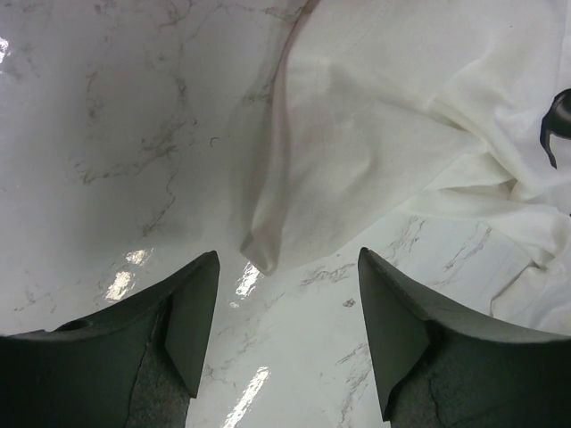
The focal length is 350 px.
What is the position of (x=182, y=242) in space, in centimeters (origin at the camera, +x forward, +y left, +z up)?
(15.9, 4.9, -1.3)

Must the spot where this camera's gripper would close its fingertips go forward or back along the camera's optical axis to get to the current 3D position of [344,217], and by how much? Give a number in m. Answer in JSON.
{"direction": "forward", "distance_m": 0.026}

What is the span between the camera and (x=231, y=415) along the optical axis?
0.224 m

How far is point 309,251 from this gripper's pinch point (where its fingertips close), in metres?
0.025

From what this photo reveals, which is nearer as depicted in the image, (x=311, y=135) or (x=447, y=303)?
(x=447, y=303)

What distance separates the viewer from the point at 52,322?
0.471 ft

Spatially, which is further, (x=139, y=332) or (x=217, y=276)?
(x=217, y=276)

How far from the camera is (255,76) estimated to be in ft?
0.479

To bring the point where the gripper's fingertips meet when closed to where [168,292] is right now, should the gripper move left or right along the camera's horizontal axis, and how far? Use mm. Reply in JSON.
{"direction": "left", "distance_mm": 32}

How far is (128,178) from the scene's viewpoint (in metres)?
0.137

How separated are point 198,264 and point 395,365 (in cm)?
7.1

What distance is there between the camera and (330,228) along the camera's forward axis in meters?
0.175

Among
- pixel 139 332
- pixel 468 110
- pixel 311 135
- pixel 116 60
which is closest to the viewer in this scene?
pixel 139 332

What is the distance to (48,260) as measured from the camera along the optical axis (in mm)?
134

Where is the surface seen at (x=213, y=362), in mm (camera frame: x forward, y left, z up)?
(198, 44, -84)

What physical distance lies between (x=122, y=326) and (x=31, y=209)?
3.28 inches

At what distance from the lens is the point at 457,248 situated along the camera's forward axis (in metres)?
0.281

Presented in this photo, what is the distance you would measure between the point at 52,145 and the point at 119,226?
39 mm

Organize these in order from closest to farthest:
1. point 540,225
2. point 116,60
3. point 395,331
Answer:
point 395,331 < point 116,60 < point 540,225

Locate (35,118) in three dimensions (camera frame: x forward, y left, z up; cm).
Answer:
(11.5, 8.5, 3.2)

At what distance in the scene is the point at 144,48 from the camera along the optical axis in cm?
12.2

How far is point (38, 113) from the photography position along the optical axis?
115 millimetres

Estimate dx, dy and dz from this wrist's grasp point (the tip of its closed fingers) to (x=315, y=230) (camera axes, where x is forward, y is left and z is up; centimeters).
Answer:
(2.3, -1.4, 1.1)

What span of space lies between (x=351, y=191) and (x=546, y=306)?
1.395 feet

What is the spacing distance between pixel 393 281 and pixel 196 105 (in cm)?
9.9

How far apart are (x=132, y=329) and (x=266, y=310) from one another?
135mm

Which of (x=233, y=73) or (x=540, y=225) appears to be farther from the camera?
(x=540, y=225)
